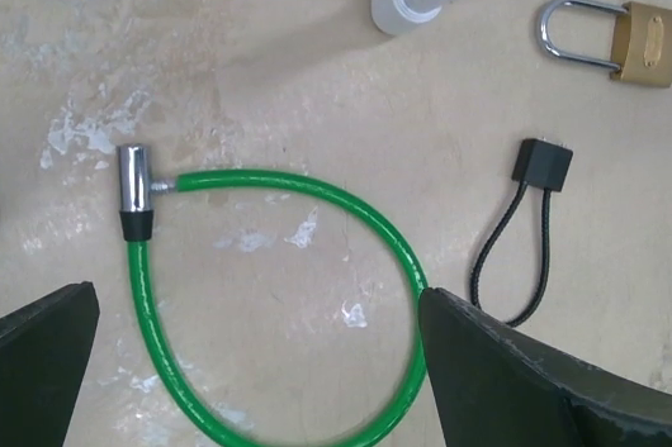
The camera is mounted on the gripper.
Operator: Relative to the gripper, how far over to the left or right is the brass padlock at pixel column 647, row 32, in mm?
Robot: Right by 273 millimetres.
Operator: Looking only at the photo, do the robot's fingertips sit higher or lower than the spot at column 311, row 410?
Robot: Higher.
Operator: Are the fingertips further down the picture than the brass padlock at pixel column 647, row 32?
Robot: Yes.
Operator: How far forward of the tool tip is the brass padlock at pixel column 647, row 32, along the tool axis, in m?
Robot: Around 0.276 metres.
